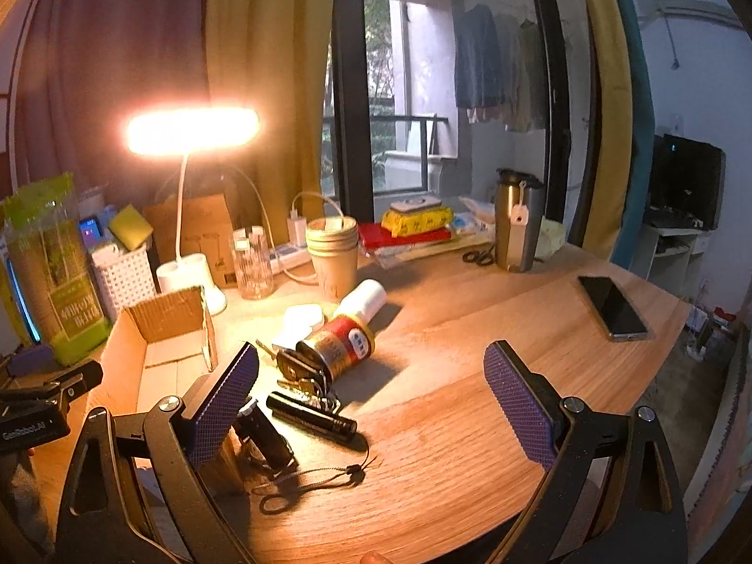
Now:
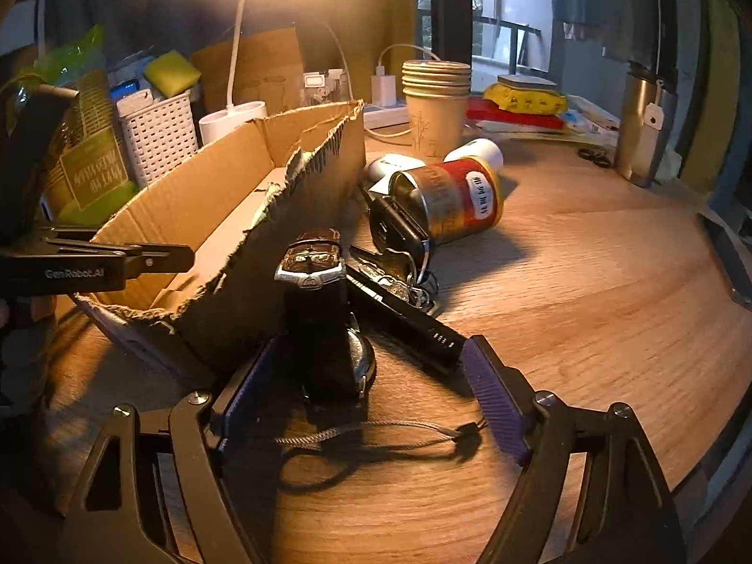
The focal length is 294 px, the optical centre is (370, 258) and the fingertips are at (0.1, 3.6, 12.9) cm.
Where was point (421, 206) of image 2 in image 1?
[319, 356]
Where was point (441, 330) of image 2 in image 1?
[338, 418]
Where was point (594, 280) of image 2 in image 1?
[454, 373]
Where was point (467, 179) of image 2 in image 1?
[348, 336]
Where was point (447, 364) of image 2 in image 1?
[345, 434]
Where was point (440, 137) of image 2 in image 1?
[338, 283]
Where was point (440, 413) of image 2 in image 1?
[344, 461]
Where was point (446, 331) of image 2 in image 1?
[341, 418]
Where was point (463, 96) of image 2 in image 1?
[353, 248]
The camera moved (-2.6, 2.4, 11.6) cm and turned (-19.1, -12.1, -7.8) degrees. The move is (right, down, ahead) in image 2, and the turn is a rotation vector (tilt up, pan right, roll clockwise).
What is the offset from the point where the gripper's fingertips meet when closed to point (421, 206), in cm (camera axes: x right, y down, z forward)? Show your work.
In image 1: (319, 356)
Lens distortion: too large to triangulate
Depth by eye ≈ 16.5 cm
Right of the camera ≈ 3.0 cm
Down from the camera ≈ -3.0 cm
Offset = (right, down, depth) - fingertips = (3.0, -3.0, 16.5) - (0.1, 3.6, 12.9) = (2.9, -6.6, 3.6) cm
Between the fingers? no
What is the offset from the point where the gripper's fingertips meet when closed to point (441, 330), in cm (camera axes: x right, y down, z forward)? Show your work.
In image 1: (338, 418)
Lens distortion: too large to triangulate
Depth by eye ≈ 12.7 cm
Right of the camera ≈ 3.2 cm
Down from the camera ≈ 3.2 cm
Offset = (right, down, depth) - fingertips = (3.2, 3.2, 12.7) - (0.1, 3.6, 12.9) = (3.1, -0.4, -0.2) cm
Between the fingers? maybe
